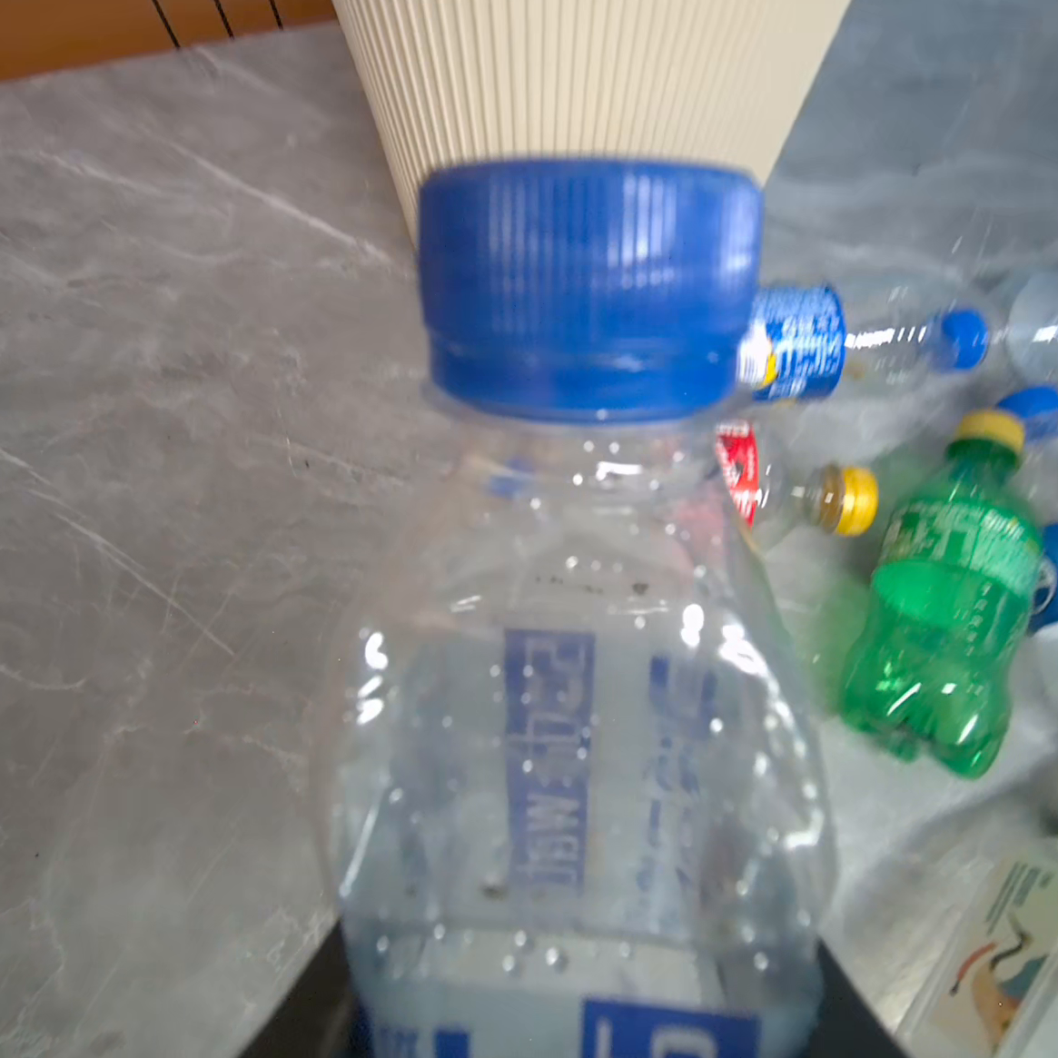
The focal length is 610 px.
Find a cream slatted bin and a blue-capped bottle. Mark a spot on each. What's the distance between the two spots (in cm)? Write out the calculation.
Cream slatted bin: at (498, 63), depth ≈ 20.6 cm
Blue-capped bottle: at (867, 340), depth ≈ 30.0 cm
Gap across the image ≈ 18.1 cm
Depth gap = 30.0 − 20.6 = 9.4 cm
Distance = √(gap across the image² + depth gap²) = √(18.1² + 9.4²) = 20.4 cm
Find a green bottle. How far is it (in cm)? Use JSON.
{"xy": [952, 581], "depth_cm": 25.5}
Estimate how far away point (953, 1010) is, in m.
0.21
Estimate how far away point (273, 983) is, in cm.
24.3
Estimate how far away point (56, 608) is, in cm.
29.1
